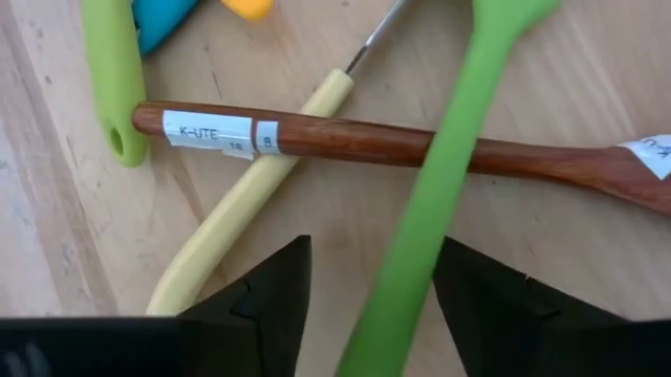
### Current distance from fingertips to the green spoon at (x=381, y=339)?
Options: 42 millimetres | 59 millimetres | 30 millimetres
42 millimetres

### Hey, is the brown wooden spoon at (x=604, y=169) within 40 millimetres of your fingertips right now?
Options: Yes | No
No

